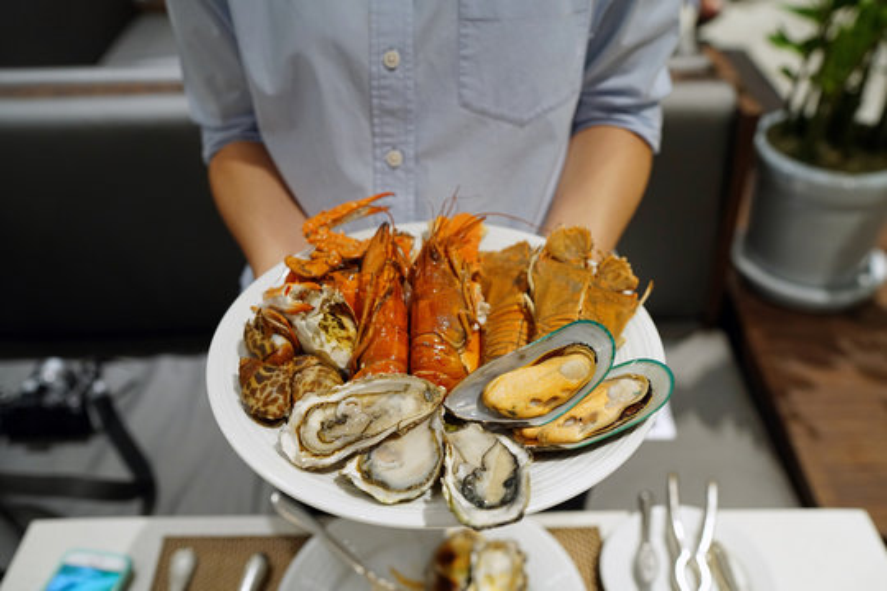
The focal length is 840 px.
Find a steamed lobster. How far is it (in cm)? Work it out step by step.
Pixel: (447, 301)
Endpoints: (441, 384), (454, 215)
Span in pixels = sqrt((454 - 441)**2 + (384 - 215)**2) = 169 px
Actual span ~ 14.0 cm
Depth = focal length * actual span / span in pixels = 840 * 14.0 / 169 = 69.6 cm
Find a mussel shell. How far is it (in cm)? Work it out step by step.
Pixel: (524, 357)
Endpoints: (450, 411), (611, 337)
Span in pixels = sqrt((611 - 450)**2 + (411 - 337)**2) = 177 px
Actual span ~ 11.7 cm
Depth = focal length * actual span / span in pixels = 840 * 11.7 / 177 = 55.5 cm
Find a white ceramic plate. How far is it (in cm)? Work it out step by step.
Pixel: (427, 506)
Endpoints: (214, 414), (644, 434)
Span in pixels = sqrt((644 - 214)**2 + (434 - 414)**2) = 430 px
Actual span ~ 26.1 cm
Depth = focal length * actual span / span in pixels = 840 * 26.1 / 430 = 51.0 cm
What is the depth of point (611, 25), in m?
0.768
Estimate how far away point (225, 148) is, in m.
0.844
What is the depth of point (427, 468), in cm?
52.9
